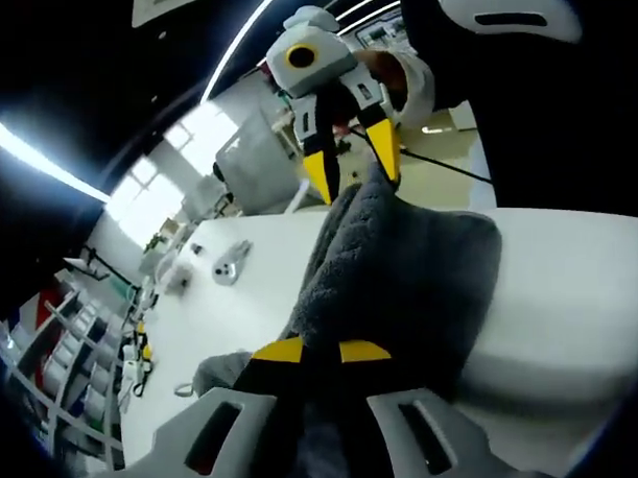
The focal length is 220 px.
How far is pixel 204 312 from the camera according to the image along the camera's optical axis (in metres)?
0.481

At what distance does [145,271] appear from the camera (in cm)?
211.4

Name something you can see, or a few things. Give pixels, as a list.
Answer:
- grey towel (409, 262)
- white table (566, 304)

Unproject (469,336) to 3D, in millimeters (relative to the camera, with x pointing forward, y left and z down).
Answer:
(140, -125, 81)

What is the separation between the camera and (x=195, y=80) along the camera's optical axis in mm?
3409

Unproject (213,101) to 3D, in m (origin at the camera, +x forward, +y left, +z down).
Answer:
(4.876, 2.987, -3.892)

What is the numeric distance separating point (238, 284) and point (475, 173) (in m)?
0.556

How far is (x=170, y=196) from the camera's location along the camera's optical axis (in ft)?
14.668

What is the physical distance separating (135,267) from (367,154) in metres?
5.336

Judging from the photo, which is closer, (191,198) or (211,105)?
(191,198)

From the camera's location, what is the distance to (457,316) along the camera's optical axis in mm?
151

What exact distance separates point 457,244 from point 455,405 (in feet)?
0.474

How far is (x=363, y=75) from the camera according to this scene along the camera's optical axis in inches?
6.54

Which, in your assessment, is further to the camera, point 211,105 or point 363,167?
point 211,105

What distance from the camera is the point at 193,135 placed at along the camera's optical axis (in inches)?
184.91

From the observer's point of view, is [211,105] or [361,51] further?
[211,105]

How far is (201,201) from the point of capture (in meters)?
3.421

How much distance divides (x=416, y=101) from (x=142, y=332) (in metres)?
1.179
